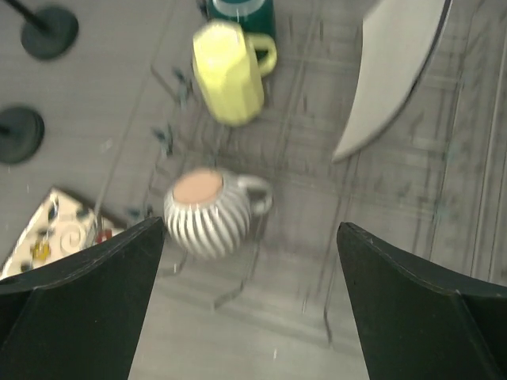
Where does the striped mug sit, left or right, with respect to the gripper?
Options: left | right
=> left
Is the dish rack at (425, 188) left or right of the robot hand?
Options: right | left
=> right
With 4.4 in more along my pointing direction, would I still be short of the dish rack?
Options: Yes | No
=> Yes
Robot self-check: advance 1.8 in in gripper direction; still short of the striped mug?
Options: Yes | No
=> Yes
